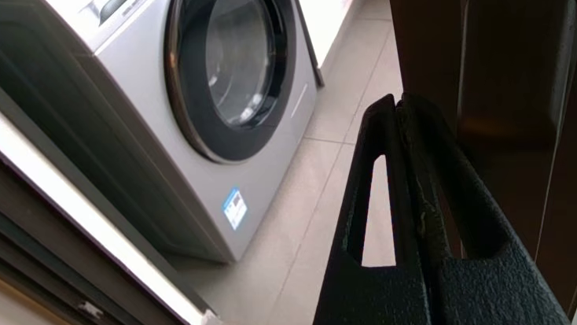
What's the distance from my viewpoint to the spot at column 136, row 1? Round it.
91 centimetres
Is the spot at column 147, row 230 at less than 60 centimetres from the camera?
no
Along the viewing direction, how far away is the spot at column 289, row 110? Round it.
142 centimetres
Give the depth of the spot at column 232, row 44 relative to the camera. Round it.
118 centimetres
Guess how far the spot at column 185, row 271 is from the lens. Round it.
143 centimetres
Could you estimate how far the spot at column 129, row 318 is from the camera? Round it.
102 centimetres
